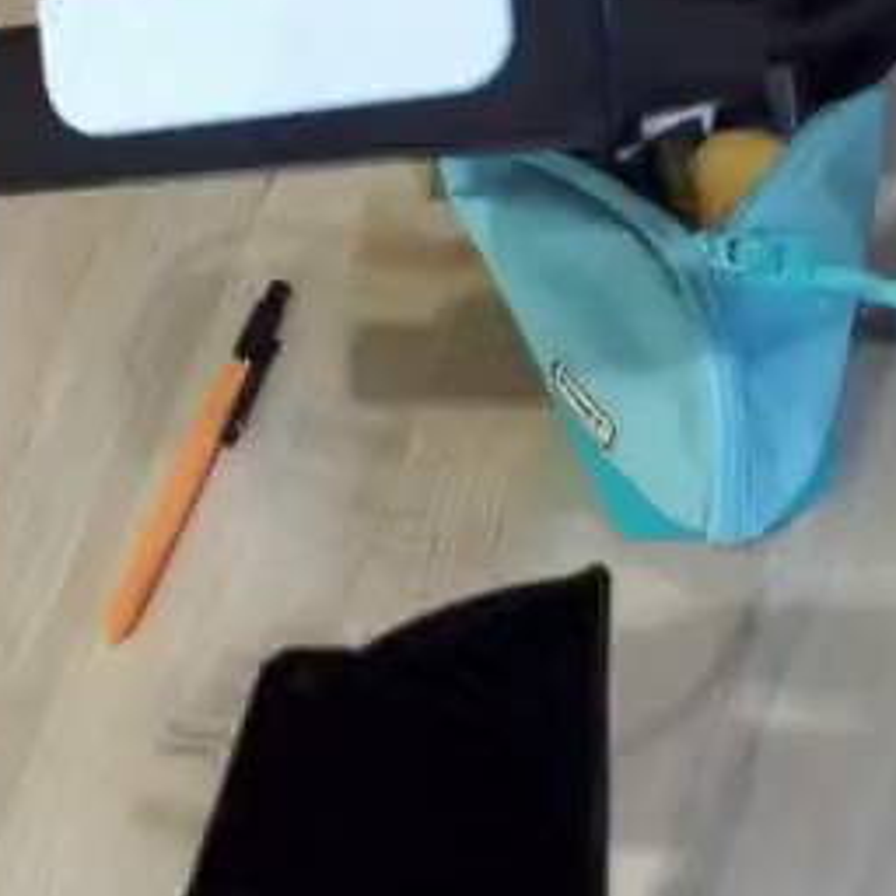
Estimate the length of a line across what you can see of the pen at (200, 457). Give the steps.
True size ≈ 14.7 cm
Edges: (108, 642), (286, 286)
Size in the image = √((286 − 108)² + (642 − 286)²) = 398 px
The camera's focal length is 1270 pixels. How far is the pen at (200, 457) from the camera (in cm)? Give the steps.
Depth = focal length × true size ÷ size in the image = 1270 × 14.7 ÷ 398 = 46.9 cm
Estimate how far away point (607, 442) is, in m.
0.42
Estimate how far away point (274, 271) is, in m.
0.48
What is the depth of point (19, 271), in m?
0.50
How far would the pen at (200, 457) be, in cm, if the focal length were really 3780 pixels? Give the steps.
Depth = focal length × true size ÷ size in the image = 3780 × 14.7 ÷ 398 = 139.6 cm
